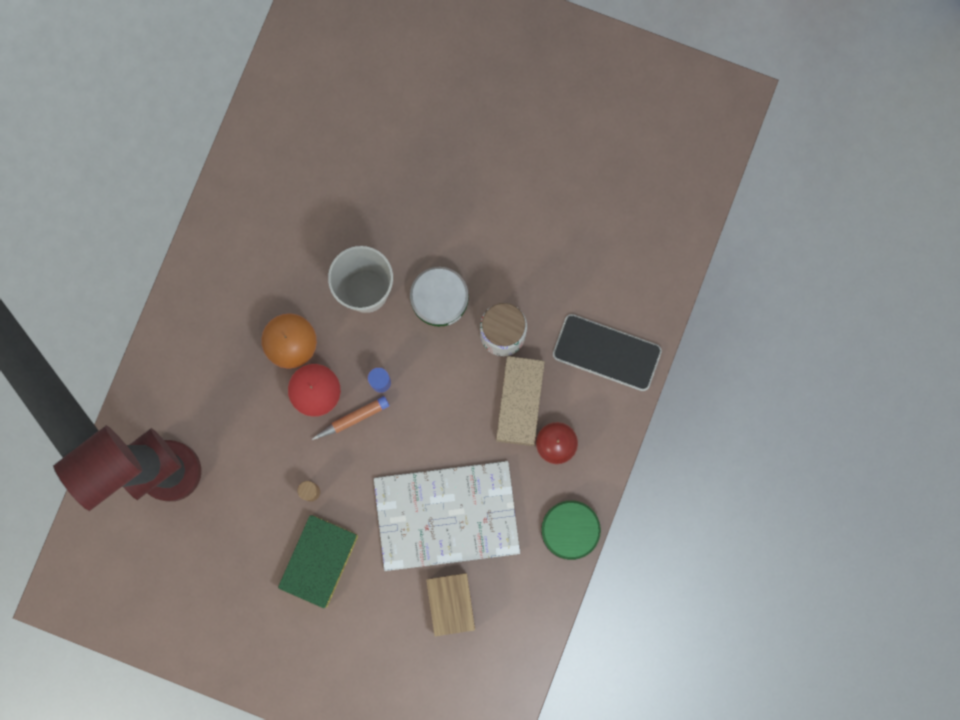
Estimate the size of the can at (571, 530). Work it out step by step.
True span ≈ 8.4 cm
Edges: (571, 500), (571, 559)
Span in pixels = 559 − 500 = 59 px
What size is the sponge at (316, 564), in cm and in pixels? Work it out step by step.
True span ≈ 11.3 cm
Edges: (302, 598), (334, 524)
Span in pixels = √((334 − 302)² + (598 − 524)²) = 81 px
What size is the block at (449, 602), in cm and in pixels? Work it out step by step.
True span ≈ 8.0 cm
Edges: (446, 576), (454, 632)
Span in pixels = √((454 − 446)² + (632 − 576)²) = 57 px
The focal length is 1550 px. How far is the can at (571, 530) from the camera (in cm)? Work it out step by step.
Depth = focal length × true span ÷ span in pixels = 1550 × 8.4 ÷ 59 = 220.7 cm
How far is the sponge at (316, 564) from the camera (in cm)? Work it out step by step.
Depth = focal length × true span ÷ span in pixels = 1550 × 11.3 ÷ 81 = 216.2 cm
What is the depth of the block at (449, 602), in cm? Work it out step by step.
Depth = focal length × true span ÷ span in pixels = 1550 × 8.0 ÷ 57 = 217.5 cm
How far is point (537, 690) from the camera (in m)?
2.21
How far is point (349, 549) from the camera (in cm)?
220.9
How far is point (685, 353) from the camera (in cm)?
300.2
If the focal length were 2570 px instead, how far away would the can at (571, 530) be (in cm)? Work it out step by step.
Depth = focal length × true span ÷ span in pixels = 2570 × 8.4 ÷ 59 = 365.9 cm
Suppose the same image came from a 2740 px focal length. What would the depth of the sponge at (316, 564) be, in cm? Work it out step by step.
Depth = focal length × true span ÷ span in pixels = 2740 × 11.3 ÷ 81 = 382.2 cm
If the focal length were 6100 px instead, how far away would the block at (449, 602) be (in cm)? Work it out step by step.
Depth = focal length × true span ÷ span in pixels = 6100 × 8.0 ÷ 57 = 856.1 cm
